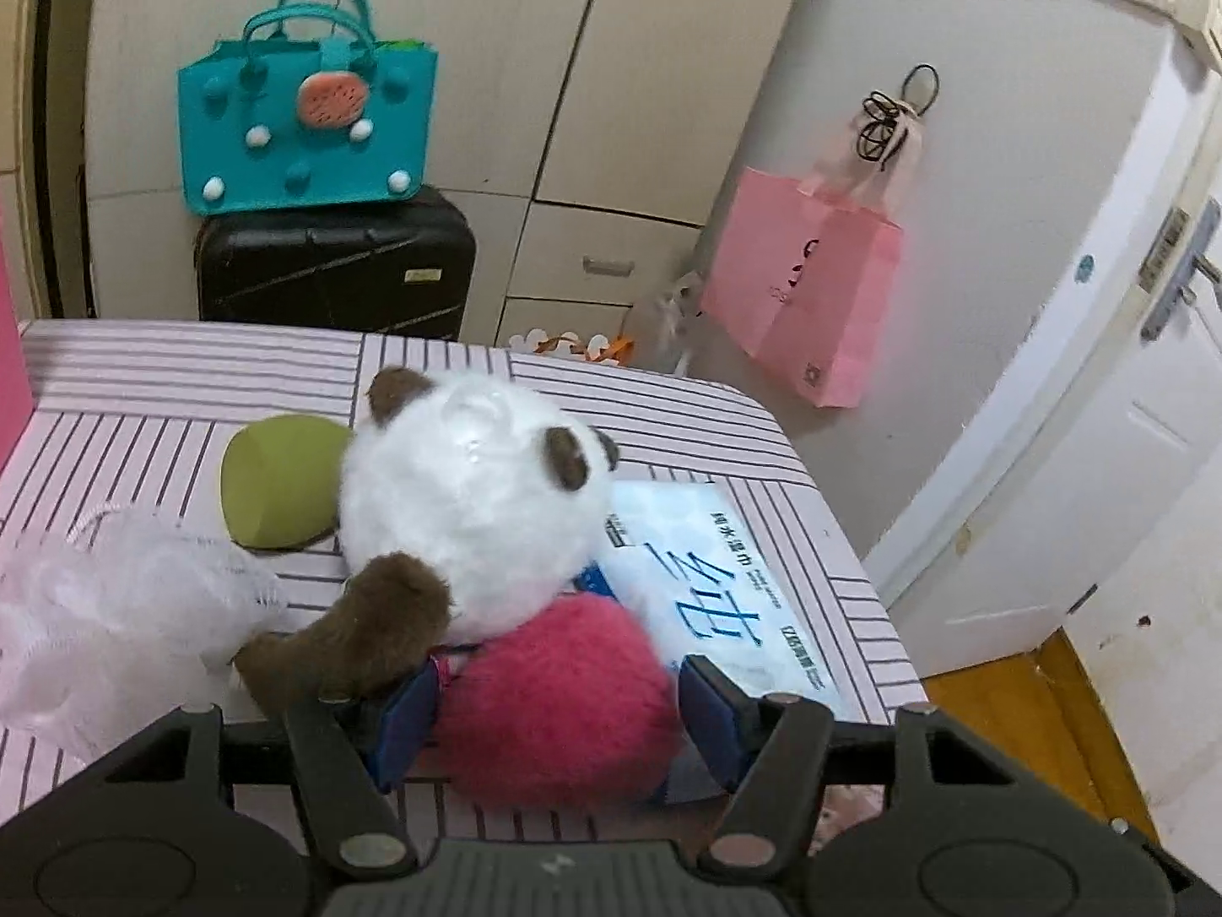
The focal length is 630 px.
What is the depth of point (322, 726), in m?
0.088
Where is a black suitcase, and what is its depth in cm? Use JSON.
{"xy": [375, 264], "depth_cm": 67.5}
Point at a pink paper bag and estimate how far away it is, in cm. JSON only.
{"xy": [807, 257], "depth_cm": 73.6}
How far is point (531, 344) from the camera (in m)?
1.108
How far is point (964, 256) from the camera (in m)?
0.567
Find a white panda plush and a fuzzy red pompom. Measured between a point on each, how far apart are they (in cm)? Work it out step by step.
White panda plush: pixel (473, 493), depth ≈ 13.5 cm
Fuzzy red pompom: pixel (563, 714), depth ≈ 13.5 cm
Gap across the image ≈ 5.2 cm
Depth gap = 13.5 − 13.5 = 0.0 cm
Total distance = √(gap across the image² + depth gap²) = √(5.2² + 0.0²) = 5.2 cm
